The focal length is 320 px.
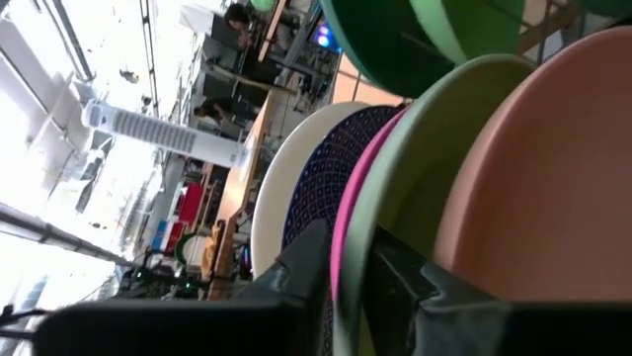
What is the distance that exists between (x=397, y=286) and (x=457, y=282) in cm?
1.2

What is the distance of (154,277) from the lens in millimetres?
1845

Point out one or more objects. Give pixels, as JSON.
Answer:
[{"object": "light green plate", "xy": [396, 198]}]

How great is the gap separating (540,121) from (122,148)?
193.77 inches

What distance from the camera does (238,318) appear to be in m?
0.034

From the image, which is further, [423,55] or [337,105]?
[423,55]

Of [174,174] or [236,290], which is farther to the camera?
[174,174]

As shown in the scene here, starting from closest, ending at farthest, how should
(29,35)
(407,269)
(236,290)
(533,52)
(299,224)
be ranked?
(407,269)
(299,224)
(533,52)
(236,290)
(29,35)

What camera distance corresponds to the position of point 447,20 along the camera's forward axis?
0.211 m

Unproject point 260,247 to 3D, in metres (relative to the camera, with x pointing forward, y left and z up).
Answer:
(0.231, 0.040, -0.051)

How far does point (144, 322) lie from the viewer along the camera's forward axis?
34mm

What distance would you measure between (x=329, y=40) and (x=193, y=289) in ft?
7.313

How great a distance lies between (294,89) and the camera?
3772mm

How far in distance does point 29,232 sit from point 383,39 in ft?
11.523

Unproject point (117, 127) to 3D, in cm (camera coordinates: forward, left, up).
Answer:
(168.0, 105.0, 26.3)

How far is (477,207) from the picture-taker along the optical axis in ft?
0.275

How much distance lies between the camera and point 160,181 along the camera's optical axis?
4321 mm

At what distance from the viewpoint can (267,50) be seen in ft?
10.871
